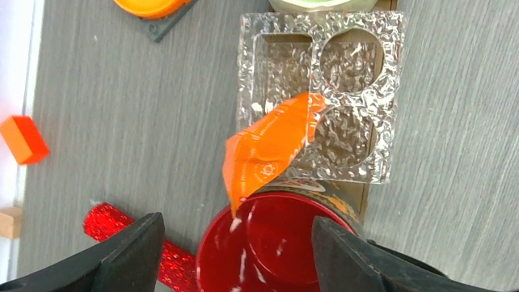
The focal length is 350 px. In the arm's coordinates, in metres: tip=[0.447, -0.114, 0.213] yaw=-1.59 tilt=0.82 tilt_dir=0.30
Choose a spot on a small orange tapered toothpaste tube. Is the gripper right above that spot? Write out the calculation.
Small orange tapered toothpaste tube: at (263, 150)
Spot straight below the gripper: (265, 202)
Gap right in the image ≈ 0.000 m
Gap up in the image ≈ 0.030 m
Image right, in the arm's axes = (cos(yaw), sin(yaw)) = (cos(-1.59), sin(-1.59)) = (-0.019, -1.000)
Image up, in the arm's axes = (-sin(yaw), cos(yaw)) = (1.000, -0.019)
Move = gap right · image right + gap up · image up = 0.000 · (-0.019, -1.000) + 0.030 · (1.000, -0.019) = (0.030, -0.001) m
Target = tip + move = (0.447, -0.114) + (0.030, -0.001) = (0.477, -0.115) m
Distance to move = √(0.030² + (-0.001)²) = 0.030 m
Lined up (within 0.02 m)? 0.030 ≥ 0.02, so no
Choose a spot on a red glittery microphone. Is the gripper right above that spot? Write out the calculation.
Red glittery microphone: at (105, 221)
Spot straight below the gripper: (265, 202)
Gap right in the image ≈ -0.193 m
Gap up in the image ≈ -0.047 m
Image right, in the arm's axes = (cos(yaw), sin(yaw)) = (cos(-1.59), sin(-1.59)) = (-0.019, -1.000)
Image up, in the arm's axes = (-sin(yaw), cos(yaw)) = (1.000, -0.019)
Move = gap right · image right + gap up · image up = -0.193 · (-0.019, -1.000) + (-0.047) · (1.000, -0.019) = (-0.043, 0.194) m
Target = tip + move = (0.447, -0.114) + (-0.043, 0.194) = (0.404, 0.080) m
Distance to move = √((-0.043)² + 0.194²) = 0.199 m
Lined up (within 0.02 m)? 0.199 ≥ 0.02, so no
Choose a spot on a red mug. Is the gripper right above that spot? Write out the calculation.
Red mug: at (258, 283)
Spot straight below the gripper: (265, 202)
Gap right in the image ≈ -0.022 m
Gap up in the image ≈ -0.078 m
Image right, in the arm's axes = (cos(yaw), sin(yaw)) = (cos(-1.59), sin(-1.59)) = (-0.019, -1.000)
Image up, in the arm's axes = (-sin(yaw), cos(yaw)) = (1.000, -0.019)
Move = gap right · image right + gap up · image up = -0.022 · (-0.019, -1.000) + (-0.078) · (1.000, -0.019) = (-0.078, 0.023) m
Target = tip + move = (0.447, -0.114) + (-0.078, 0.023) = (0.369, -0.091) m
Distance to move = √((-0.078)² + 0.023²) = 0.081 m
Lined up (within 0.02 m)? 0.081 ≥ 0.02, so no
